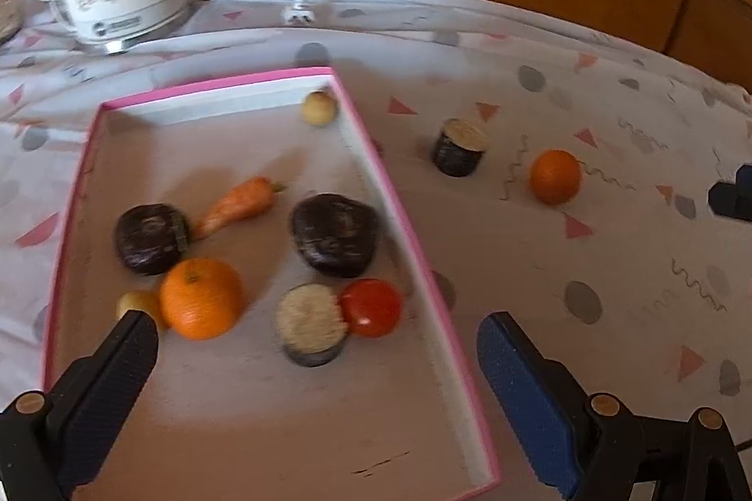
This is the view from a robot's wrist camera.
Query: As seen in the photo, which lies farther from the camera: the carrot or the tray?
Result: carrot
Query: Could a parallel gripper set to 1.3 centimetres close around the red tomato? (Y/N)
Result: N.
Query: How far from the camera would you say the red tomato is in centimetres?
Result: 19.2
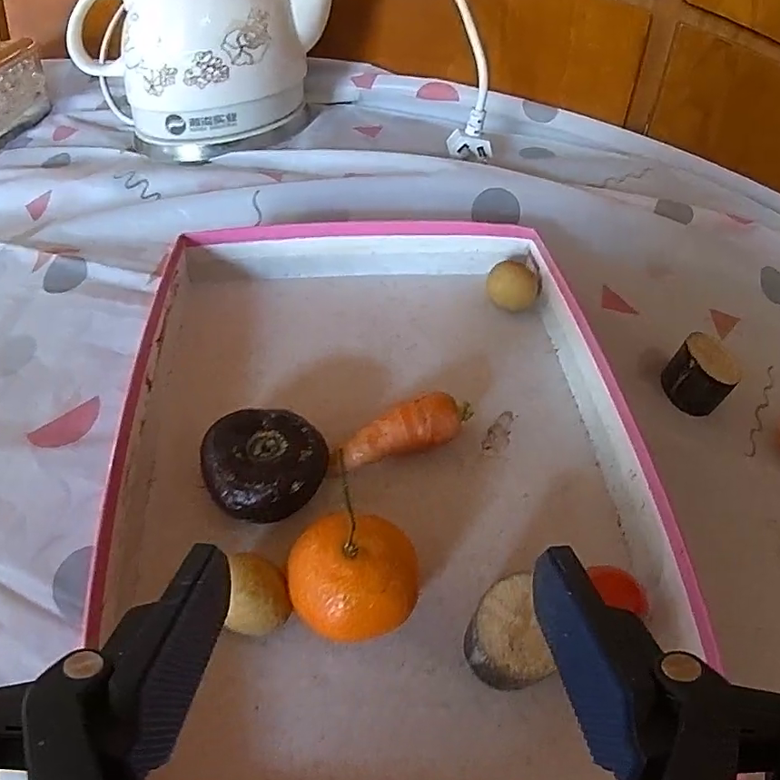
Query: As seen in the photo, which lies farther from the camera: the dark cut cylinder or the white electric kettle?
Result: white electric kettle
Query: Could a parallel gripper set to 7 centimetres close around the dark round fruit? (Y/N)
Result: Y.
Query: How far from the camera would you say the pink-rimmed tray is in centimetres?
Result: 23.4
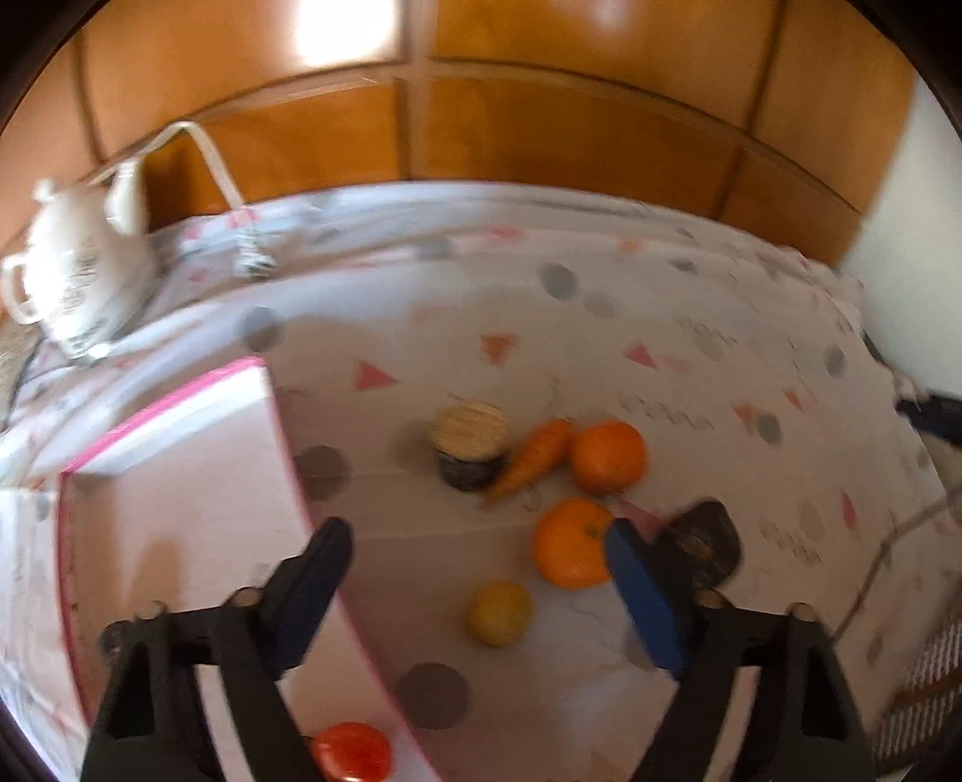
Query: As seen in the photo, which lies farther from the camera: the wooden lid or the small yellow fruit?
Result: wooden lid
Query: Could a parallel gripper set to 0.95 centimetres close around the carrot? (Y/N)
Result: N.
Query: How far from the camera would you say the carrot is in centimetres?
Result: 18.0
